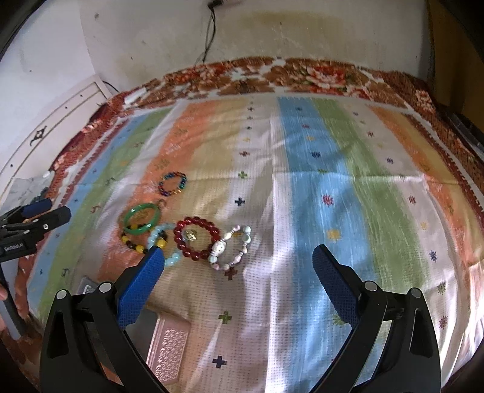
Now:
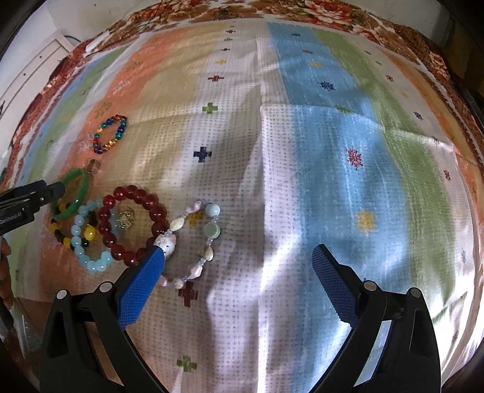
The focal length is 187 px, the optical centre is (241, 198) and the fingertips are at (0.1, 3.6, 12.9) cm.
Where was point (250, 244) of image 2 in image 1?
[266, 245]
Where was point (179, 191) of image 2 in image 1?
[227, 221]
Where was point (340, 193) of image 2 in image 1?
[316, 219]
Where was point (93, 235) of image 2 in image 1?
[163, 244]
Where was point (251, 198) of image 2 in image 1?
[267, 223]
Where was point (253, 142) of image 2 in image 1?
[268, 195]
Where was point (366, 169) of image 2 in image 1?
[335, 205]
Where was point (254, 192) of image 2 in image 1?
[268, 220]
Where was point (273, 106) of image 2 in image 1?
[279, 173]
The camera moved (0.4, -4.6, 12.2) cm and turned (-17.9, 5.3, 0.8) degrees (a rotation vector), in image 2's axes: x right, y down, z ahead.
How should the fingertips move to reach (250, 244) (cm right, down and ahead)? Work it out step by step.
Same point in image 1: (266, 245)
Lens distortion: small
Without the rotation = (266, 245) rotated by (17.9, -5.3, -0.8) degrees = (248, 185)
Disparity in y = 185 - 244 = -59 px
Pixels from centre = 185 - 198 = -13 px
Depth = (focal length × move down - pixels from centre × move ahead) / disparity = (187 × (-4.6) - (-13) × 12.2) / (-59) = (-860.2 - (-158.6)) / (-59) = -701.6 / (-59) = 11.9 cm
Right of the camera = (x - centre x) × depth / focal length = (250 - 241) × 11.9 / 187 = 0.6 cm
Down from the camera = (y - centre y) × depth / focal length = (244 - 198) × 11.9 / 187 = 2.9 cm
From the fingertips = (right, down, depth) - fingertips = (0.6, 2.9, 11.9) - (0.1, 3.6, 12.9) = (0.5, -0.7, -1.0) cm
If I closed now, would that point be between the fingertips? yes
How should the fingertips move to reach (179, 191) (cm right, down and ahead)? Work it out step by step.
Same point in image 1: (227, 221)
Lens distortion: small
Without the rotation = (227, 221) rotated by (17.9, -5.3, -0.8) degrees = (209, 162)
Disparity in x = 209 - 179 = 30 px
Pixels from centre = 209 - 241 = -32 px
Depth = (focal length × move right - pixels from centre × move ahead) / disparity = (187 × 0.4 - (-32) × 12.2) / 30 = (74.8 - (-390.4)) / 30 = 465.2 / 30 = 15.5 cm
Right of the camera ≈ -5.4 cm
Down from the camera ≈ -0.6 cm
From the fingertips = (right, down, depth) - fingertips = (-5.4, -0.6, 15.5) - (0.1, 3.6, 12.9) = (-5.5, -4.2, 2.6) cm
If I closed now, would that point be between the fingertips? no
